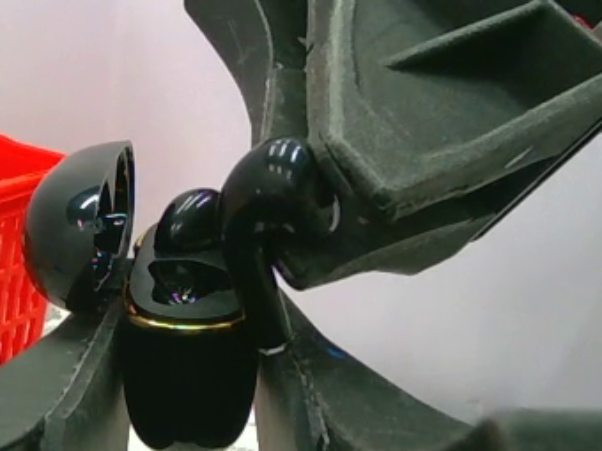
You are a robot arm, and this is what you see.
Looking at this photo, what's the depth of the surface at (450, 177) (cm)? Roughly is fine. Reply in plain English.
10 cm, roughly.

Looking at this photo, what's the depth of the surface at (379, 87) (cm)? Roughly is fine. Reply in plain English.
11 cm, roughly.

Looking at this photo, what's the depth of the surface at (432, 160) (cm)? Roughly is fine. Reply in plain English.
10 cm, roughly.

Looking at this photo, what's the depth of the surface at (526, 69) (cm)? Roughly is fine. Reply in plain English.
15 cm, roughly.

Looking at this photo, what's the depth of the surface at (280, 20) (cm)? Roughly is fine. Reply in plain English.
17 cm, roughly.

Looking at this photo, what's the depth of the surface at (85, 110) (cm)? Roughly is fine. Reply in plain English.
79 cm, roughly.

